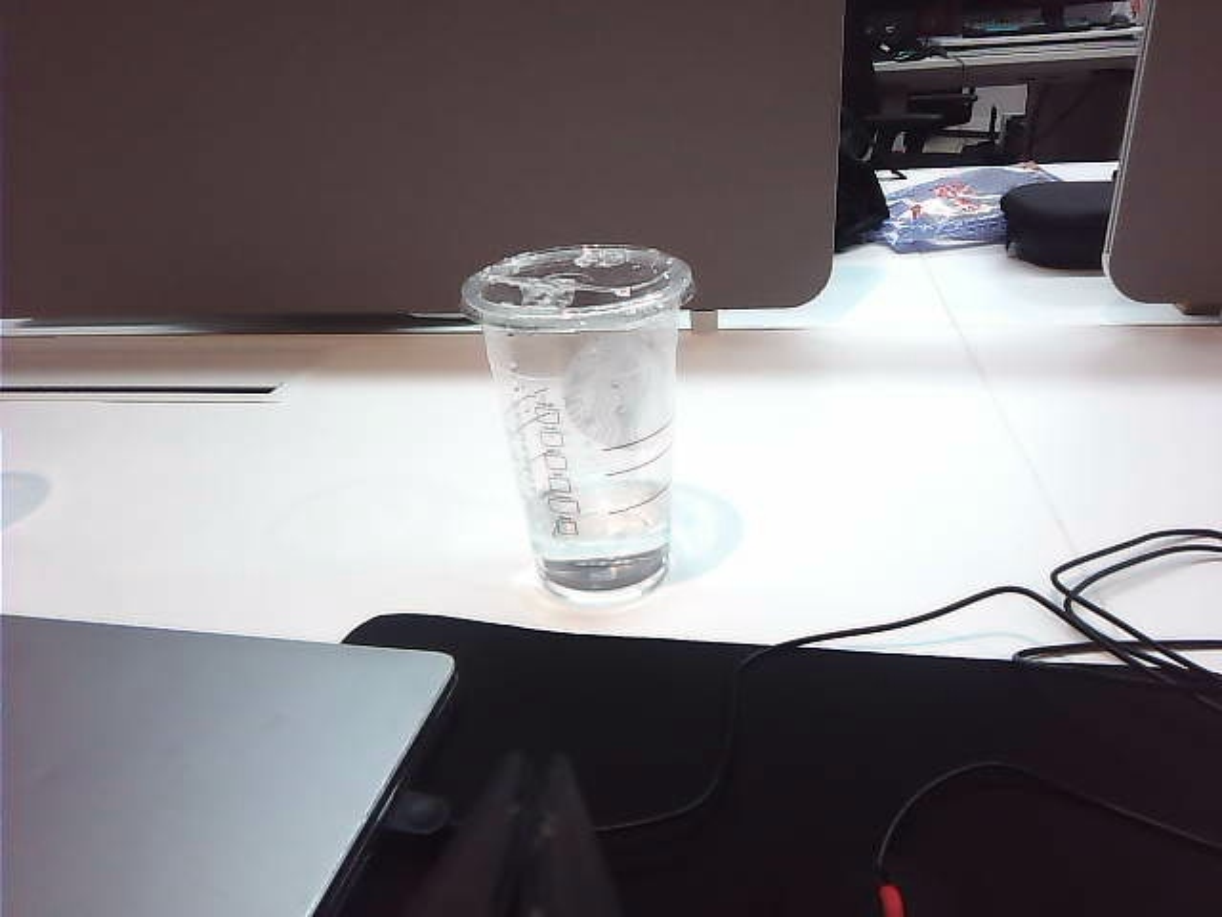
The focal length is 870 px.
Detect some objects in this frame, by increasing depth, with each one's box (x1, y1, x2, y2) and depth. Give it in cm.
- silver laptop: [0, 617, 453, 917]; 29.3 cm
- black desk mat: [346, 615, 1222, 917]; 30.8 cm
- clear plastic cup: [462, 245, 693, 602]; 33.3 cm
- thin black cable: [1012, 638, 1222, 682]; 35.4 cm
- computer monitor: [1104, 2, 1222, 313]; 64.8 cm
- computer monitor: [2, 0, 842, 323]; 71.5 cm
- black case: [1001, 181, 1113, 269]; 81.6 cm
- clear plastic bag: [873, 162, 1058, 252]; 95.6 cm

